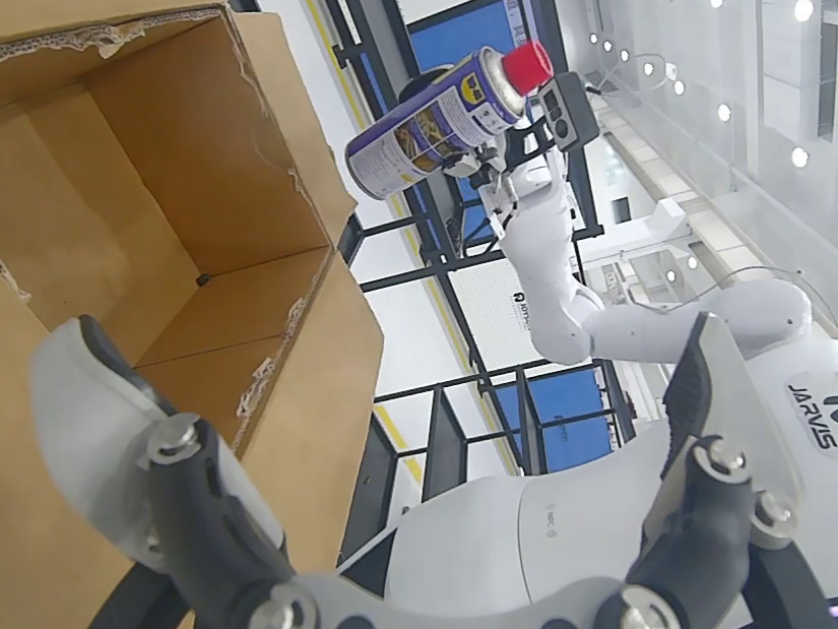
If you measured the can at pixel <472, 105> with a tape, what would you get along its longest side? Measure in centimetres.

That's around 20.1 cm.

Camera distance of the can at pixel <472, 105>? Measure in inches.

Roughly 15.4 in from the viewpoint.

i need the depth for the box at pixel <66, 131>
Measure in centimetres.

The depth is 39.0 cm.

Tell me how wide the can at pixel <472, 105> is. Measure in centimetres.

It measures about 6.3 cm.

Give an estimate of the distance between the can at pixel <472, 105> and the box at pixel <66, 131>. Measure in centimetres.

About 33.9 cm apart.

